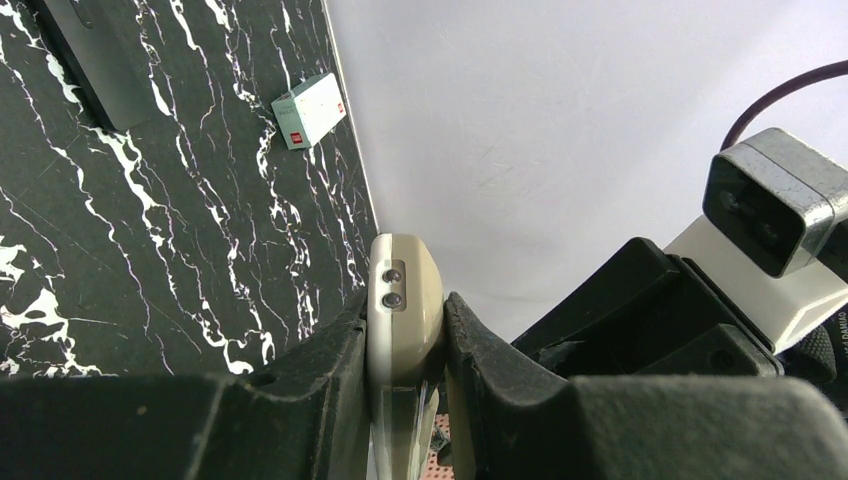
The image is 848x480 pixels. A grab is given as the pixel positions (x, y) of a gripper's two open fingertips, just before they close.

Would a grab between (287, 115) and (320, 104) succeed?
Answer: No

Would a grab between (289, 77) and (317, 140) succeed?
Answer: Yes

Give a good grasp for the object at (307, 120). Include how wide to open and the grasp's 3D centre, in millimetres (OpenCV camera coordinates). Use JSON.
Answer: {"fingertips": [[285, 83], [304, 149]], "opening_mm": 76, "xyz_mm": [-141, -148, 502]}

